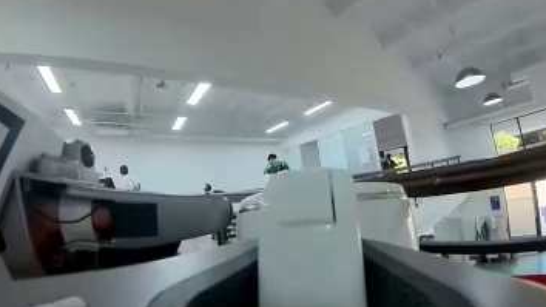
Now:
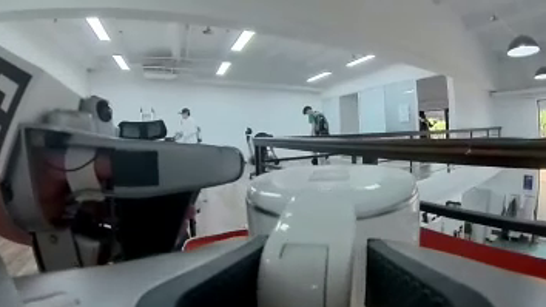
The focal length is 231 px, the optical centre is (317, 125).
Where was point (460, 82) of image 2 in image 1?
[414, 119]
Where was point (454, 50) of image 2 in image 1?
[405, 89]
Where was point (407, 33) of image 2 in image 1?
[360, 77]
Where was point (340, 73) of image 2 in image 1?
[298, 121]
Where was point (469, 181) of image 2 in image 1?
[438, 212]
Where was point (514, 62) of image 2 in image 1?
[463, 93]
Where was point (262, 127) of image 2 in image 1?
[220, 183]
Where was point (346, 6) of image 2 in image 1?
[299, 56]
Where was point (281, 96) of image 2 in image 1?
[240, 149]
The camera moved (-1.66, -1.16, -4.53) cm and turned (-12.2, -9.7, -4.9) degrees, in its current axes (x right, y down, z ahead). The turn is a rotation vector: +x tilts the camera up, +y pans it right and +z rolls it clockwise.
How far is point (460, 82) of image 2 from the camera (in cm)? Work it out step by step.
Match in image 1: (414, 119)
Lens distortion: too large to triangulate
Estimated depth ~ 460.1 cm
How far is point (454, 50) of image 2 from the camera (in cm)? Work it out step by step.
Match in image 1: (405, 89)
Lens distortion: too large to triangulate
Estimated depth ~ 425.3 cm
